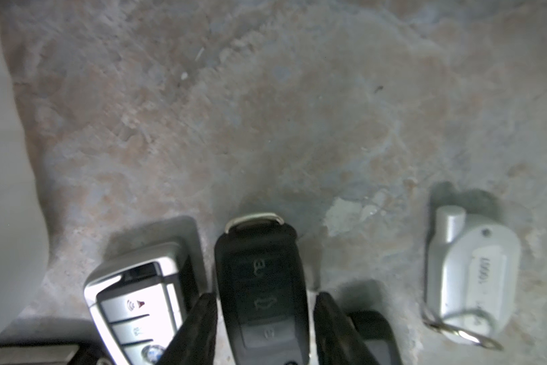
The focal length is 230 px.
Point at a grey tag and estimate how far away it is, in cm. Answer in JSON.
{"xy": [469, 276], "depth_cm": 8.6}
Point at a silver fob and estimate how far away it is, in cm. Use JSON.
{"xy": [141, 297], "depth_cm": 8.7}
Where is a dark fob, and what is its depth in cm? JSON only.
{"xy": [376, 332], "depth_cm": 9.3}
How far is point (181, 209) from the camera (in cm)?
9.1
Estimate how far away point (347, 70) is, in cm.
8.1
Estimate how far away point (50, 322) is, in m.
0.10
